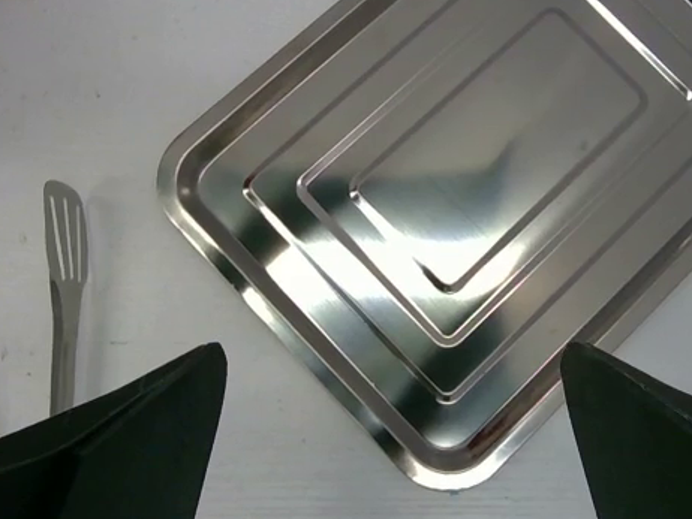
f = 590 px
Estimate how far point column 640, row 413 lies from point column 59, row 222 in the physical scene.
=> Estimated: 335 millimetres.
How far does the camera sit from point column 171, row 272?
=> It's about 345 millimetres away.
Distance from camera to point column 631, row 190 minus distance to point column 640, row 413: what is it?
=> 238 millimetres behind.
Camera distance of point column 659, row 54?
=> The depth is 349 millimetres.
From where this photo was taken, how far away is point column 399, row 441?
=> Depth: 323 millimetres.
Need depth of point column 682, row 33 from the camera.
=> 351 millimetres, roughly.
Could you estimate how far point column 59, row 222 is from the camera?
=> Around 352 millimetres.
